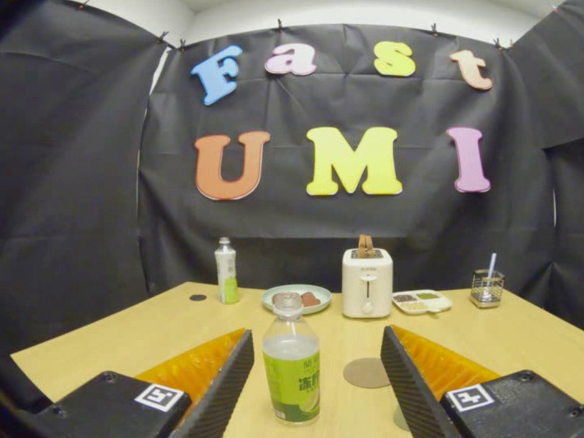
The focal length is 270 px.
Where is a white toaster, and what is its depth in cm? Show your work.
Pixel: (367, 272)
Edge pixels: (342, 283), (392, 283)
Apparent span = 392 - 342 = 50 px
Actual span: about 11.8 cm
Depth = focal length * actual span / apparent span = 270 * 11.8 / 50 = 63.7 cm
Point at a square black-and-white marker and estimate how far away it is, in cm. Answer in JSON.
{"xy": [159, 397], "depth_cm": 5.5}
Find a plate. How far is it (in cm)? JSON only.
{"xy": [316, 290], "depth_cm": 80.6}
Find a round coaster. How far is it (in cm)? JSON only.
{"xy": [364, 372], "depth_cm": 34.3}
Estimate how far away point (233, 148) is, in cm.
94.7
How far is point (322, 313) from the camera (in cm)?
65.3
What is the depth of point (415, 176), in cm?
90.0
